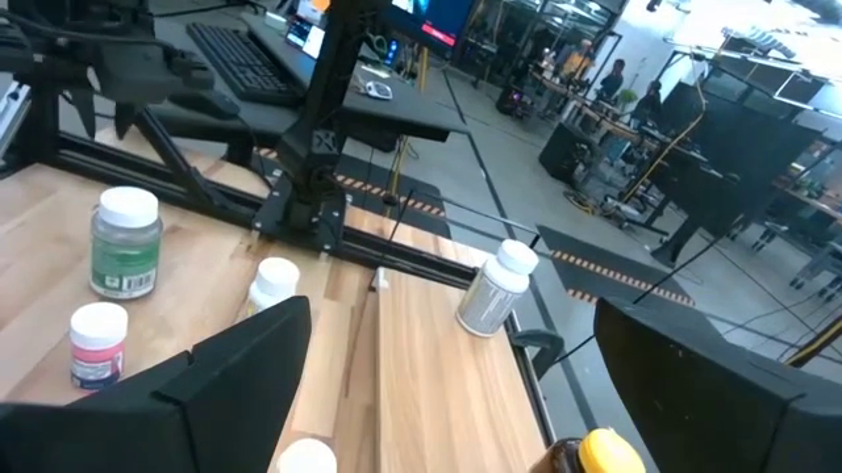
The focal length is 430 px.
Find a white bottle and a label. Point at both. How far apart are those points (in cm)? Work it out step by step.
White bottle: pixel (501, 281), depth ~ 55.2 cm
Label: pixel (124, 263), depth ~ 43.5 cm
Offset across the image ~ 41.0 cm
Depth offset = 55.2 - 43.5 = 11.7 cm
Straight-line distance = sqrt(offset across the image**2 + depth offset**2) = sqrt(41.0**2 + 11.7**2) = 42.6 cm
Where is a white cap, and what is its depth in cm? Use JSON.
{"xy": [126, 209], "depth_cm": 41.7}
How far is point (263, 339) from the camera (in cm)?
8.0
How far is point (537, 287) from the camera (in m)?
2.689
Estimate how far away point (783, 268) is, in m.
4.976
